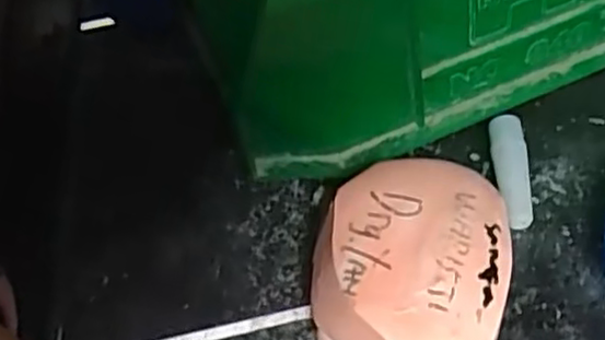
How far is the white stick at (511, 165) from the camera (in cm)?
22.8
